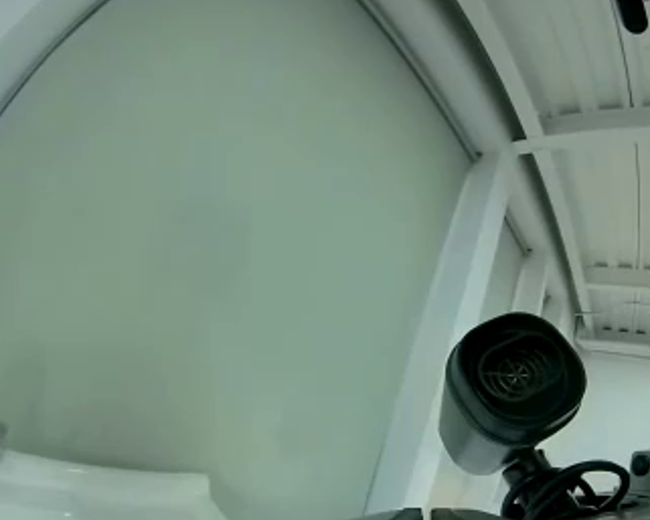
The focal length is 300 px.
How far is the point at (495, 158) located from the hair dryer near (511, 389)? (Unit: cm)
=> My estimate is 179.1 cm.
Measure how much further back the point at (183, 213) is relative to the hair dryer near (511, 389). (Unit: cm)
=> About 65.7 cm further away.
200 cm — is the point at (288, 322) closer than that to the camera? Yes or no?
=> yes
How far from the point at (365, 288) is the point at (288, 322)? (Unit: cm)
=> My estimate is 33.6 cm.
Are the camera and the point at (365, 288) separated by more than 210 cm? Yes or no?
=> no
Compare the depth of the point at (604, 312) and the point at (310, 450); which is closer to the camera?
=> Closer: the point at (310, 450)
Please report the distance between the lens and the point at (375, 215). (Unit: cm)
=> 117.4 cm from the camera.
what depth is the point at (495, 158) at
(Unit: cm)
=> It's roughly 156.8 cm from the lens.
